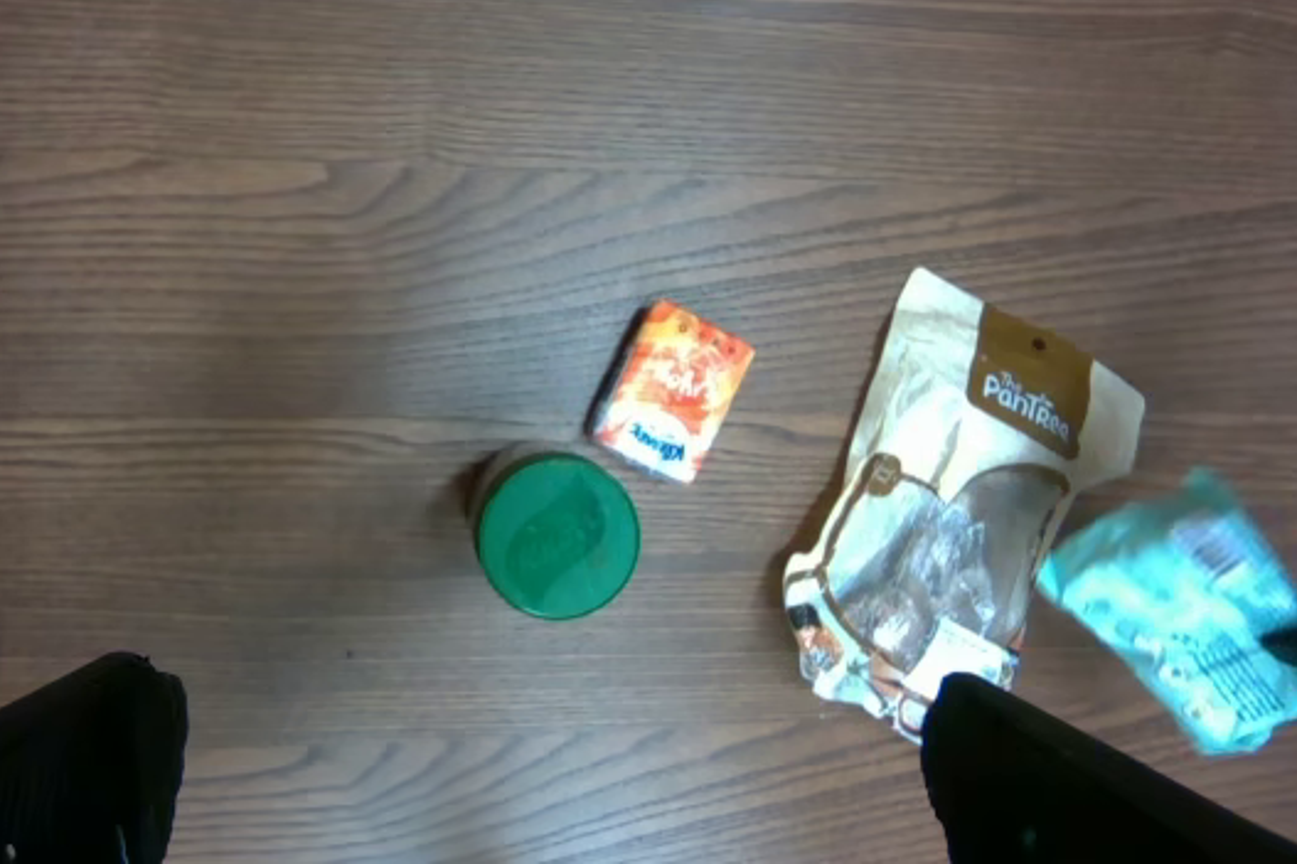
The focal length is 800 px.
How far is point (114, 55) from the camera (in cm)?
36.7
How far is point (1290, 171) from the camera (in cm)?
44.5
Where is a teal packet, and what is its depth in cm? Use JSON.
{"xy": [1170, 579], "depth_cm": 32.2}
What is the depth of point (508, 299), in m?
0.39
